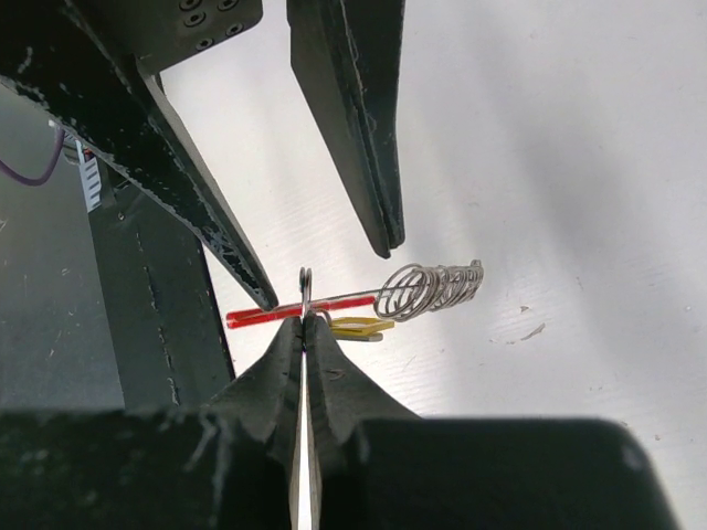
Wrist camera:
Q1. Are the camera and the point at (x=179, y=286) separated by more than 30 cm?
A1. Yep.

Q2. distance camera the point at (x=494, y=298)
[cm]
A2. 33.5 cm or so.

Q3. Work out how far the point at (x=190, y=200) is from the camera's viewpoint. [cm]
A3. Depth: 10.8 cm.

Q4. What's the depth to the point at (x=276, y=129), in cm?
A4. About 41.2 cm.

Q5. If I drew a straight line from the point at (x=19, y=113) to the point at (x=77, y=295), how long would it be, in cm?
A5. Close to 25.9 cm.

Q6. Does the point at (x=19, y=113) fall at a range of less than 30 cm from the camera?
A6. Nope.

